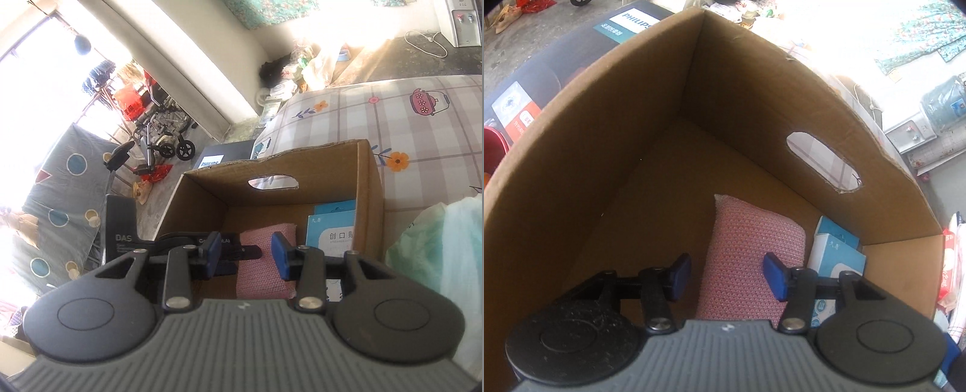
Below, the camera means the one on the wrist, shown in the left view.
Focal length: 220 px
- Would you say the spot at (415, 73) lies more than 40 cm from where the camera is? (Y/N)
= Y.
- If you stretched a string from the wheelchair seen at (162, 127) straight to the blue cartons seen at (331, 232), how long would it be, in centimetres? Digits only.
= 220
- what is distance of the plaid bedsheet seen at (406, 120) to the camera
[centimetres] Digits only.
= 29
